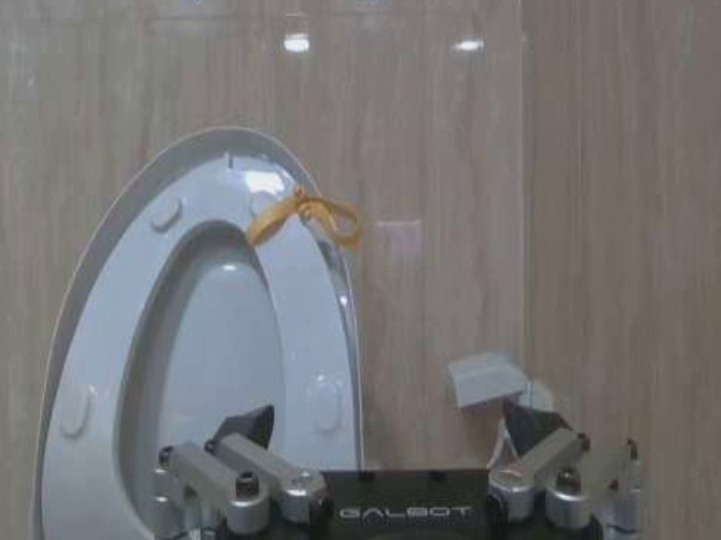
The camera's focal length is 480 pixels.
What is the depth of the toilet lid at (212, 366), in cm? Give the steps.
Actual size ≈ 38.3 cm
Opposite edges: (47, 372), (357, 361)
Apparent size = sqrt((357 - 47)^2 + (372 - 361)^2) = 310 px
Depth = focal length * actual size / apparent size = 480 * 38.3 / 310 = 59.3 cm
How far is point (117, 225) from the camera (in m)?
0.63
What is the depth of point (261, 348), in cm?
62.7
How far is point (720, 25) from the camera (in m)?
0.38
